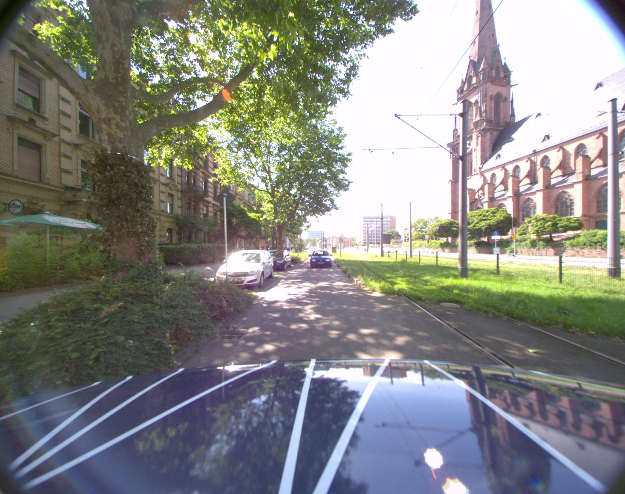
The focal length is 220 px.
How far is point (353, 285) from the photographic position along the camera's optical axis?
9601 mm

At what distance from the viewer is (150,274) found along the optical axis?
4295 millimetres

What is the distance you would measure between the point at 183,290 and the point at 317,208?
17045 mm

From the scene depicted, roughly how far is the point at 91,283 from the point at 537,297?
1613 cm

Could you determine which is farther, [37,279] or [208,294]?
[37,279]

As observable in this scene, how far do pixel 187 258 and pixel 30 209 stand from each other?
26.1 ft

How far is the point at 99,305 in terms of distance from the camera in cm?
317

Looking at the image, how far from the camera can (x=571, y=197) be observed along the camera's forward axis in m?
37.1

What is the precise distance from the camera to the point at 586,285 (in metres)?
8.34

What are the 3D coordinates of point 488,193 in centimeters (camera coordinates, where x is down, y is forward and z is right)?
(-1268, 4977, 3960)

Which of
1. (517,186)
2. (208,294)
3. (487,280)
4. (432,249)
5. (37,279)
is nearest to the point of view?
(208,294)

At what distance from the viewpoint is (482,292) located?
6.96 metres

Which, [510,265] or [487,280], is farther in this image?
[510,265]

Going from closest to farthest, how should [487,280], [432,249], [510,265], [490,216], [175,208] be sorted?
[487,280]
[510,265]
[175,208]
[490,216]
[432,249]

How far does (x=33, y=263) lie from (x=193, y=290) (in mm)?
7265

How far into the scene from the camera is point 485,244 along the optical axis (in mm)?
39023

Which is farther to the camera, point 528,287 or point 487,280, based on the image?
point 487,280

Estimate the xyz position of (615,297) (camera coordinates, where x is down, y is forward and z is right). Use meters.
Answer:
(1.41, 6.42, 8.82)

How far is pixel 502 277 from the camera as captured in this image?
1027 cm

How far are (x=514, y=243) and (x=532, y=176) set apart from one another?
23981mm

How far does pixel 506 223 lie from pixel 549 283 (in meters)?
35.1

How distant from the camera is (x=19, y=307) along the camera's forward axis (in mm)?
6102

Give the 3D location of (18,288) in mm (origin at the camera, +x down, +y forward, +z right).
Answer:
(1248, 6962, -9373)
